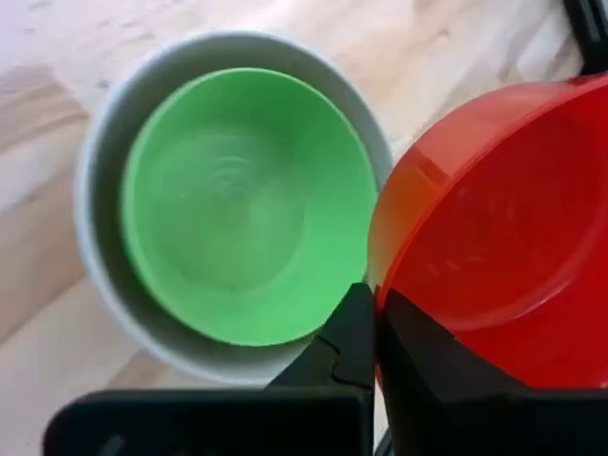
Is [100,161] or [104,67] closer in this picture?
[100,161]

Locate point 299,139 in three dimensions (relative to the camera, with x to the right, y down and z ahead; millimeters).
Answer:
(-2, -46, 214)

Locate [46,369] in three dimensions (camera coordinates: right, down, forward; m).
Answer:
(-0.113, 0.062, 0.187)

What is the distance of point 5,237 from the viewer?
0.181 m

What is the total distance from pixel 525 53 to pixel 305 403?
53.0cm

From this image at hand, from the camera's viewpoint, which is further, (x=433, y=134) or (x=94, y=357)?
(x=94, y=357)

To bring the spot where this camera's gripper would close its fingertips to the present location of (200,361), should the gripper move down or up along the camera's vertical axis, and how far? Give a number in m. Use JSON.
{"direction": "down", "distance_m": 0.031}

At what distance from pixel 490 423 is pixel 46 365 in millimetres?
201

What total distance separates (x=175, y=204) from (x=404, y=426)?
0.531 ft

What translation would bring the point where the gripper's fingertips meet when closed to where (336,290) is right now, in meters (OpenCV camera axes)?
(-0.001, 0.014, 0.114)

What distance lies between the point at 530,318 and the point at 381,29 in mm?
253

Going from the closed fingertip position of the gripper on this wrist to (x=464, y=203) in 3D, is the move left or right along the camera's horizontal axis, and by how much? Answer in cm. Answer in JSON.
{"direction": "right", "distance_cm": 3.7}

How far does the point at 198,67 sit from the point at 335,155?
7.8 cm

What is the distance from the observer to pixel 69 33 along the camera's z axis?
199 millimetres

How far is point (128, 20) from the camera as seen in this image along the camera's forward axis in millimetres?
215

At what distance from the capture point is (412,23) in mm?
341

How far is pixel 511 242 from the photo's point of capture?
0.148 metres

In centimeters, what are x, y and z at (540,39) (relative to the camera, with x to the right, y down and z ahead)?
(28.5, -22.7, 47.2)

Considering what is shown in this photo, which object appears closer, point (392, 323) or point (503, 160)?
point (392, 323)

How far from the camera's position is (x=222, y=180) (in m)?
0.217

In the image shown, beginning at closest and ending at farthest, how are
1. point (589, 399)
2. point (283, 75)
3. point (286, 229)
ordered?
point (589, 399)
point (283, 75)
point (286, 229)

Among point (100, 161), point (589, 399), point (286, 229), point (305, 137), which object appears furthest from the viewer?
point (286, 229)

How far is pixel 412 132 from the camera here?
33.6cm

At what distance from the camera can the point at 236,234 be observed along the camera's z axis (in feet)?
0.746

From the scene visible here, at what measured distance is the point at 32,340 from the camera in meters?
0.184

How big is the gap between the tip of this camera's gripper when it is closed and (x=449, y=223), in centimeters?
5.0

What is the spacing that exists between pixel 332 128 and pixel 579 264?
0.124m
